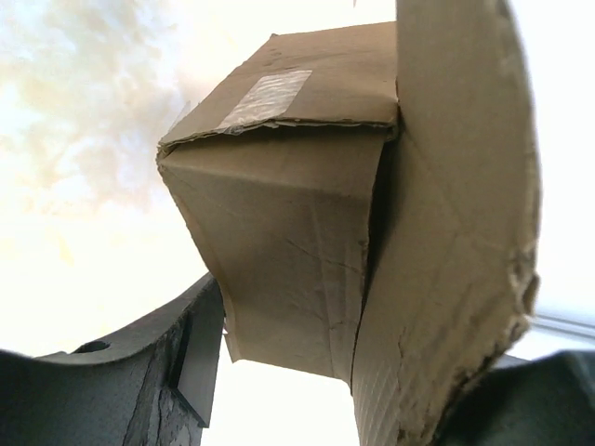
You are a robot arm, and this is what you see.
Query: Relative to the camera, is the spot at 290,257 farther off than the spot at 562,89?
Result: Nope
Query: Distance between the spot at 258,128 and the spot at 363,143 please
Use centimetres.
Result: 2.7
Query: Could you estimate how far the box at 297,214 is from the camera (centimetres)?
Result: 8.7
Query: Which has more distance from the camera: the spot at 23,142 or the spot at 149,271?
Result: spot at 149,271
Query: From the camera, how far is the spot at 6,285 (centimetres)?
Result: 19.8
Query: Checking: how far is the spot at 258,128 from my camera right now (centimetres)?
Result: 9.2
